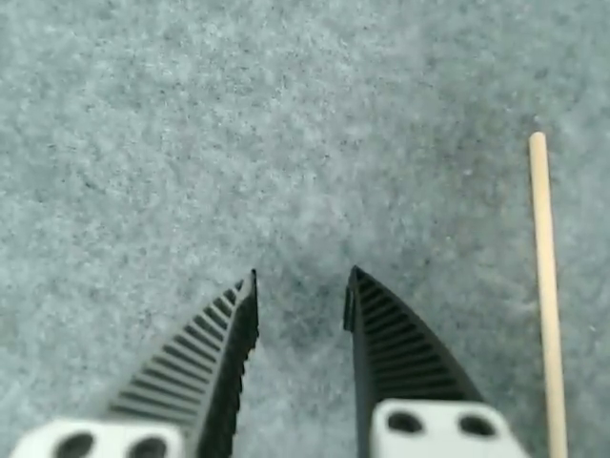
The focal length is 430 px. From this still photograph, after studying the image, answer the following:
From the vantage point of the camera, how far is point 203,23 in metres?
0.182

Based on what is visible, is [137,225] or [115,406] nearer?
[115,406]

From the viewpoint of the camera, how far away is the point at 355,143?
0.179m

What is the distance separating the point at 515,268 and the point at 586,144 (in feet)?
0.197

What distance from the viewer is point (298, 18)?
18.2 centimetres

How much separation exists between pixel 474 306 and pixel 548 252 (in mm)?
38

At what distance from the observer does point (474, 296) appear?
0.578ft

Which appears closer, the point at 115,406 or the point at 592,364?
the point at 115,406

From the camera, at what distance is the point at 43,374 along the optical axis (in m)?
0.171

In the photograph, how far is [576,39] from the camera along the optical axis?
0.594 feet

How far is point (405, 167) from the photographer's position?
0.587 feet

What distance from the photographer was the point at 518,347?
17.5 centimetres

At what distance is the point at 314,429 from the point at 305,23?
0.167m

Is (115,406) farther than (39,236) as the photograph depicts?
No

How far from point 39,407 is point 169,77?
143 millimetres

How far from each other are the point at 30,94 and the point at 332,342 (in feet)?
0.529

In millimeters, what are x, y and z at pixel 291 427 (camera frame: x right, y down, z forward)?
(-4, 79, 173)

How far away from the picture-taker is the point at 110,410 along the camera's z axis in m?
0.082

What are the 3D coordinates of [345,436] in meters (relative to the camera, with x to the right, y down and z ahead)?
(0.017, 0.081, 0.171)

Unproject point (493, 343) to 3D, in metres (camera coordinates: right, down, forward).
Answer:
(0.077, 0.046, 0.175)
